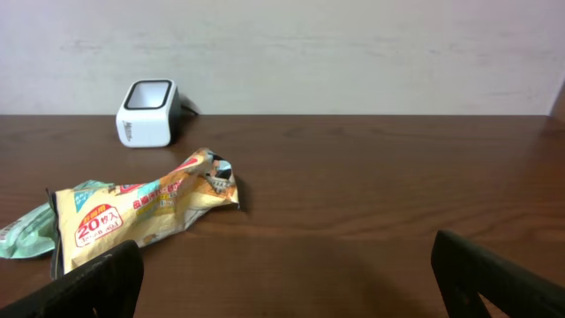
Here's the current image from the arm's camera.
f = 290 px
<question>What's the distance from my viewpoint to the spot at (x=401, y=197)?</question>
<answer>37.1 cm.</answer>
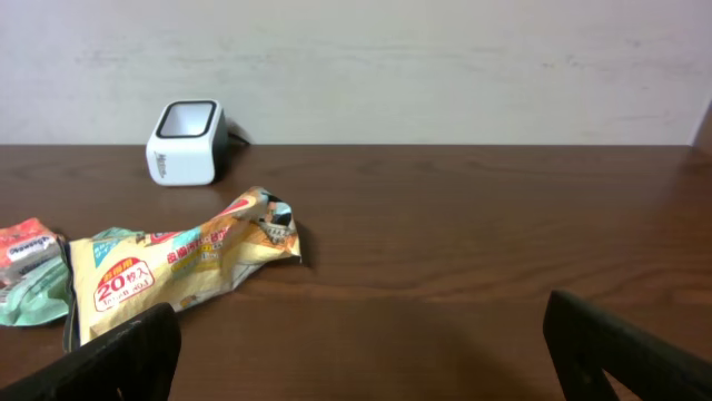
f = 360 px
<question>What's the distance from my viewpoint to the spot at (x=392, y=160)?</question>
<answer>55.3 cm.</answer>
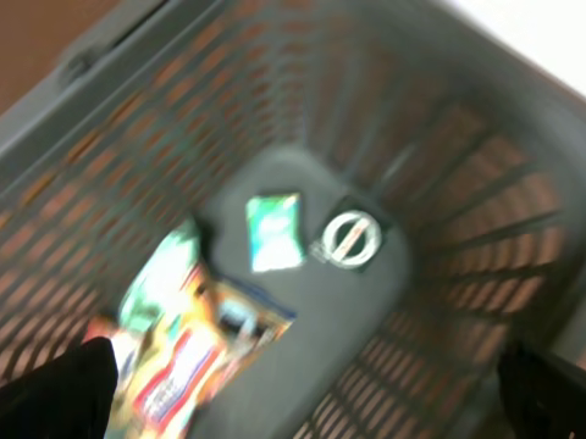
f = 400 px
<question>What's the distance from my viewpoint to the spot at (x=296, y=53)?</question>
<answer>33.0 cm.</answer>
